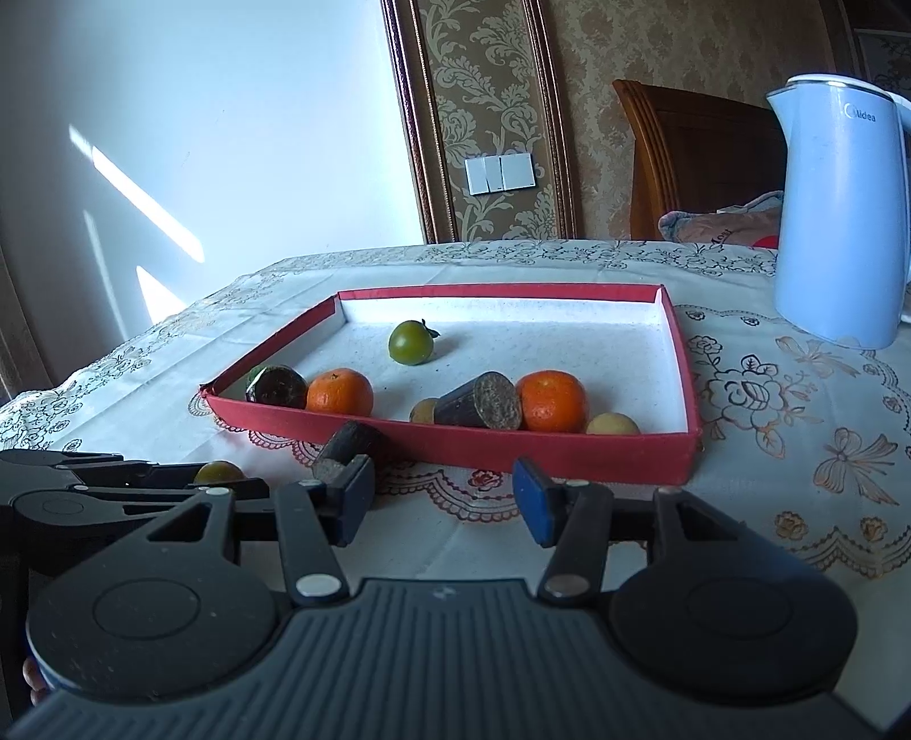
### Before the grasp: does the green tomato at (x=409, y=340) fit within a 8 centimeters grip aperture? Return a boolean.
True

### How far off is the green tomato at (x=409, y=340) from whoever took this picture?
32.1 centimeters.

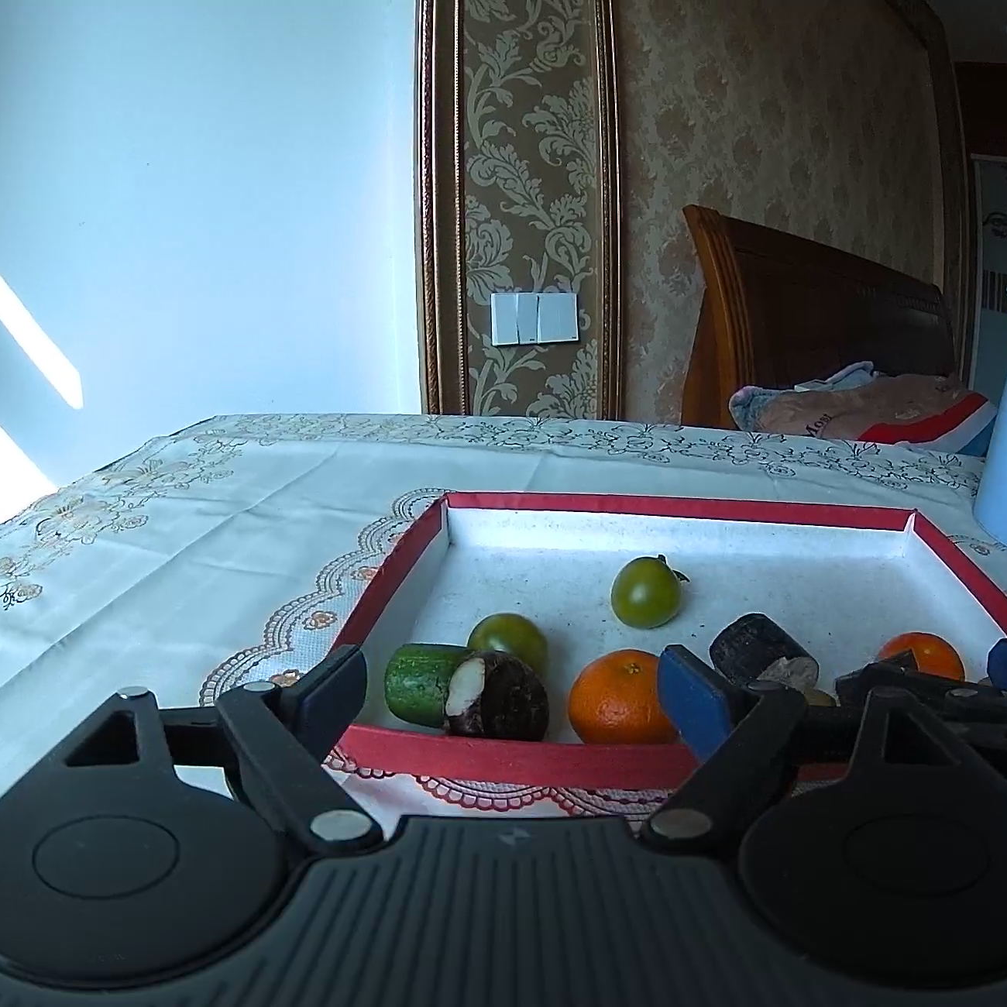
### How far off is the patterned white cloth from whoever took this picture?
34.2 centimeters.

